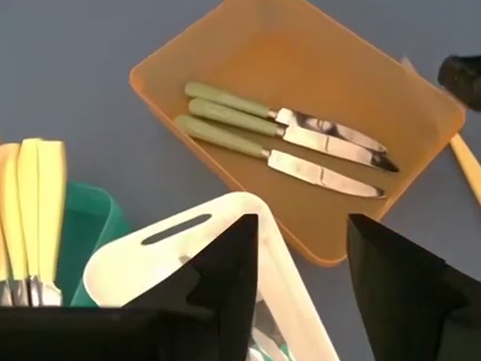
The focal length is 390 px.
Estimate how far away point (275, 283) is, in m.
0.28
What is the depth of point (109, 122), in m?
0.42
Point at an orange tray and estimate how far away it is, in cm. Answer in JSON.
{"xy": [266, 48], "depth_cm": 44.5}
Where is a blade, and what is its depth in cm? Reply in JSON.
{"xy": [308, 171], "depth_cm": 37.8}
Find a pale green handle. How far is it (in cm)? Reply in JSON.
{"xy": [196, 90], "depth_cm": 41.0}
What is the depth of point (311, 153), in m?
0.39
